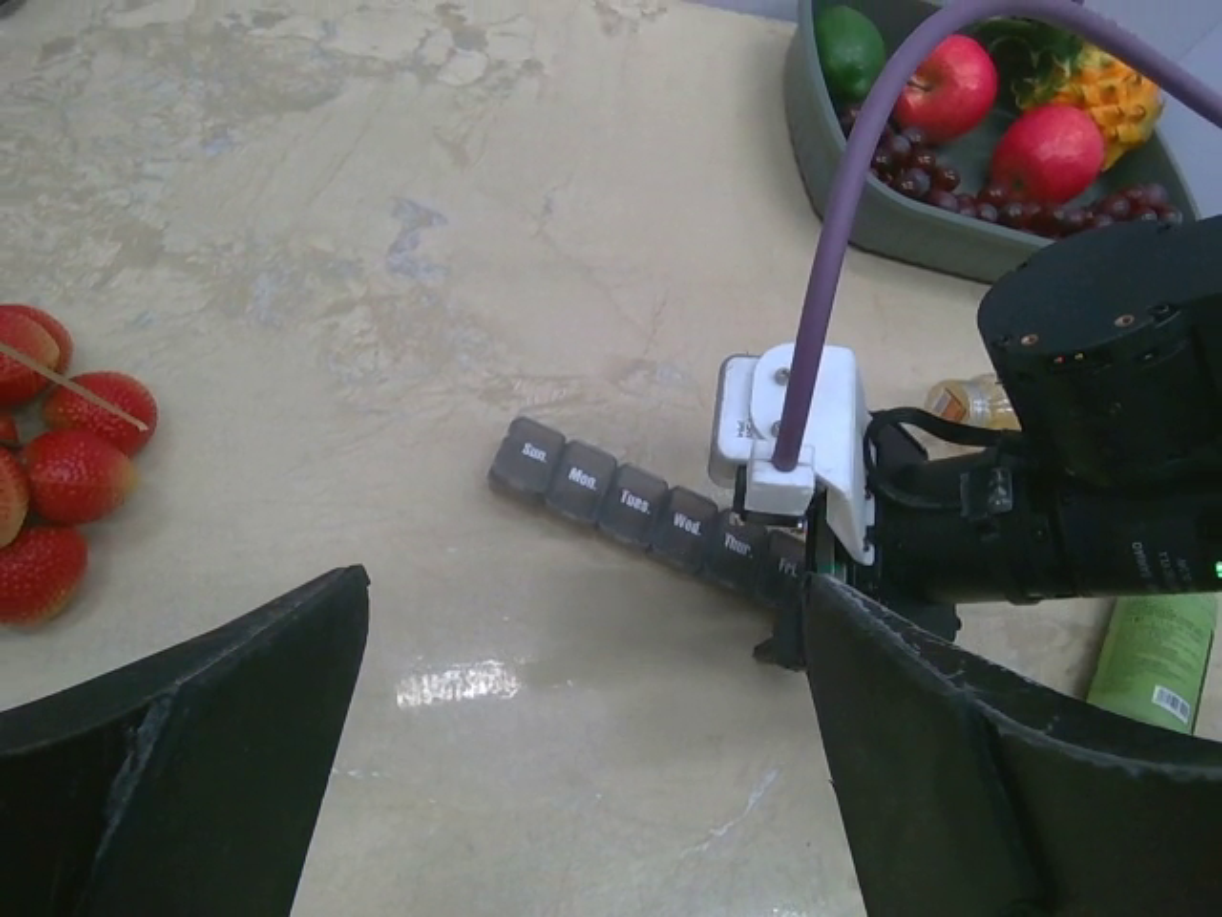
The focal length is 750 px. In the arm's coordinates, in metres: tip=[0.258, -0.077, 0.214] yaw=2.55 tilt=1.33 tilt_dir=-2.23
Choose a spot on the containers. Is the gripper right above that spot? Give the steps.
Containers: pixel (611, 501)
Going straight down, the gripper lands at: (466, 730)
Gap right in the image ≈ 0.058 m
Gap up in the image ≈ 0.106 m
Image right, in the arm's axes = (cos(yaw), sin(yaw)) = (cos(2.55), sin(2.55)) = (-0.830, 0.558)
Image up, in the arm's axes = (-sin(yaw), cos(yaw)) = (-0.558, -0.830)
Move = gap right · image right + gap up · image up = 0.058 · (-0.830, 0.558) + 0.106 · (-0.558, -0.830) = (-0.107, -0.056) m
New position = tip + move = (0.258, -0.077) + (-0.107, -0.056) = (0.151, -0.133) m
Distance to move = √((-0.107)² + (-0.056)²) = 0.121 m
Lined up (within 0.02 m)? 0.121 ≥ 0.02, so no
